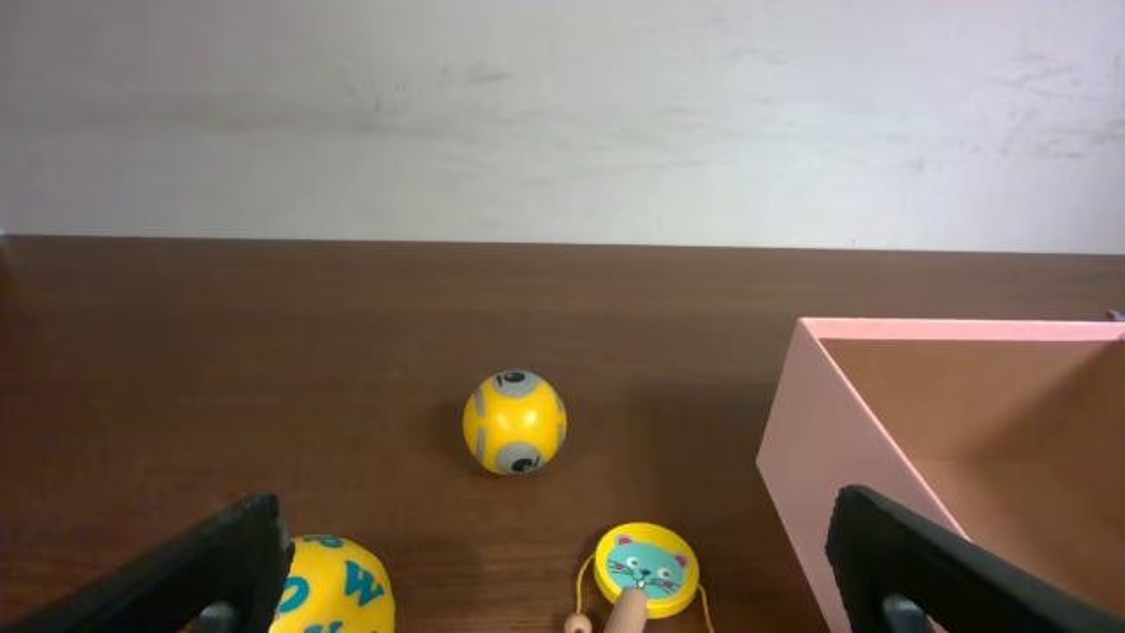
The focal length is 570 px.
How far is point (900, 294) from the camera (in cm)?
55.6
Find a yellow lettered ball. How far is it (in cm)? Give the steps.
Pixel: (514, 421)
Endpoints: (477, 460), (551, 386)
Apparent span = sqrt((551 - 477)**2 + (460 - 386)**2) = 105 px
Real span ~ 5.7 cm
Depth = focal length * real span / apparent span = 570 * 5.7 / 105 = 30.9 cm
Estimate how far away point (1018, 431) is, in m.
0.341
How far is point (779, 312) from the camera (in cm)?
51.4
